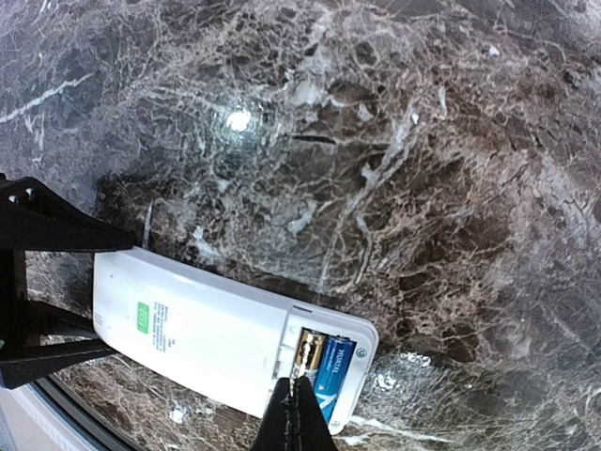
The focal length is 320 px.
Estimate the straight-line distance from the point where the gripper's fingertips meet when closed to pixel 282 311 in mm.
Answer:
31

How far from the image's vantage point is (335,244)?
0.123 m

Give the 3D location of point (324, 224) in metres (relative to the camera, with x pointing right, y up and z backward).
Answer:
(0.013, 0.001, -0.124)

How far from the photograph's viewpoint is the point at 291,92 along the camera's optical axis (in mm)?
121

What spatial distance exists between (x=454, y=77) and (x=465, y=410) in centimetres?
13.9

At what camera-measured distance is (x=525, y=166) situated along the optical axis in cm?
9.7

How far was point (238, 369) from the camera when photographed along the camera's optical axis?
0.404 feet

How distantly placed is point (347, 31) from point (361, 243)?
0.085 metres

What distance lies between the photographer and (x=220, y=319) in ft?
0.403

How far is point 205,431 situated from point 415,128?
18.9cm

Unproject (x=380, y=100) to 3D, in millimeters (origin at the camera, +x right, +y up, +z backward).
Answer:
(33, 47, -112)

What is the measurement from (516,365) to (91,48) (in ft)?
0.931

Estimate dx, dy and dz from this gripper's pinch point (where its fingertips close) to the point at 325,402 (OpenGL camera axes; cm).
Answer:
(1.3, -1.9, -2.3)

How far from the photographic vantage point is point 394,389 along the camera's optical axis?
122 millimetres

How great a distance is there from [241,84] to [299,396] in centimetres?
11.9

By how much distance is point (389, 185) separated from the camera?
115mm

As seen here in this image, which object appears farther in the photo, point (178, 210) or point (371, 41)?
point (178, 210)

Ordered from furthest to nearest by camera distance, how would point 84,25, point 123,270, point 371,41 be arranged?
point 84,25 → point 123,270 → point 371,41

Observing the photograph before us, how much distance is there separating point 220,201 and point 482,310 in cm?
11.7

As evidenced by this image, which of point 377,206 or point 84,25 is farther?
point 84,25

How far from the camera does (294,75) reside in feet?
0.394

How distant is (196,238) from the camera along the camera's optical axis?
0.465ft

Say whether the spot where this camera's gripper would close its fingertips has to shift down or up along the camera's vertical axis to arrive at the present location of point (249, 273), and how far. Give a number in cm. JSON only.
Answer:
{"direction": "up", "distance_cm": 3.2}

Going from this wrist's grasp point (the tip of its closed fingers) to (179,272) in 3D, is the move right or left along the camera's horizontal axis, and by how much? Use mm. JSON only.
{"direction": "left", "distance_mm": 48}

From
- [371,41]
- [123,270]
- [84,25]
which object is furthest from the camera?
[84,25]

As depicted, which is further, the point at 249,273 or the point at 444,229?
the point at 249,273

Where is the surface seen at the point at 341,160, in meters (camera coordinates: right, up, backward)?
(0.019, 0.025, -0.119)
